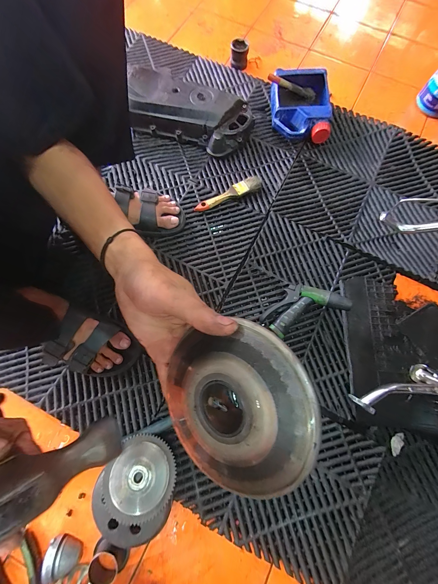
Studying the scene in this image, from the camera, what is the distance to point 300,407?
142 millimetres

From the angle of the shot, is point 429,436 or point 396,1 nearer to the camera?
point 429,436

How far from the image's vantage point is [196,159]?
0.602m

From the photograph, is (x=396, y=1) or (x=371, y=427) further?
(x=396, y=1)

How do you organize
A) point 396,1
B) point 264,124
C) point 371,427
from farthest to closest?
point 396,1 > point 264,124 > point 371,427

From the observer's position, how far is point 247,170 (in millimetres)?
588

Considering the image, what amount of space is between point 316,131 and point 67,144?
21.64 inches

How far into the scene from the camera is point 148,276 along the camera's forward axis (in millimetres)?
183

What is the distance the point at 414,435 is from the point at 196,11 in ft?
4.296

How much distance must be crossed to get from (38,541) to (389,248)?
0.887 metres

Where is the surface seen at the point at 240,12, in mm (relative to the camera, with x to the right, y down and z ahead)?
(78, -1028, 839)

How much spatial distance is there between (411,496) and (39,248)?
90.2cm

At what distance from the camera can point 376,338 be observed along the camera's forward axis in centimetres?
47.4

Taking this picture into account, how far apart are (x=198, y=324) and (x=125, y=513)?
15.71 inches

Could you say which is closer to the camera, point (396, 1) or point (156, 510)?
point (156, 510)

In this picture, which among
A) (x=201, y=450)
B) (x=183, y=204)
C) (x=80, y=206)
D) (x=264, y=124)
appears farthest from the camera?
(x=264, y=124)

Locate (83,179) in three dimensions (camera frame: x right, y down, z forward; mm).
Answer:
(-163, -135, 275)

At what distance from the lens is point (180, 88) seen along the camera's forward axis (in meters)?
0.564

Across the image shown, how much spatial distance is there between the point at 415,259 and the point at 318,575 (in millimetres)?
629

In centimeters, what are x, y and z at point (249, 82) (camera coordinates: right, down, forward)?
(8.9, -60.7, 66.0)

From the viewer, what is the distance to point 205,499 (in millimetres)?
401

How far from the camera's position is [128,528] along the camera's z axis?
13.95 inches

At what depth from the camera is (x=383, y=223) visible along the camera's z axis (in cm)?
54.8
